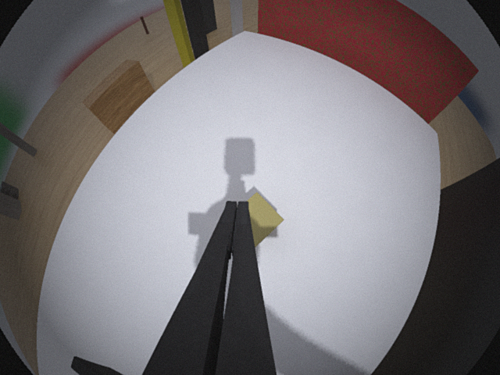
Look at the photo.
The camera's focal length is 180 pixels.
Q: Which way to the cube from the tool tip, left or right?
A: Right
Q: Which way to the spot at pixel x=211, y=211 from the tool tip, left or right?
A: Left
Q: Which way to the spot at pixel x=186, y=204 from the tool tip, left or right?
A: Left
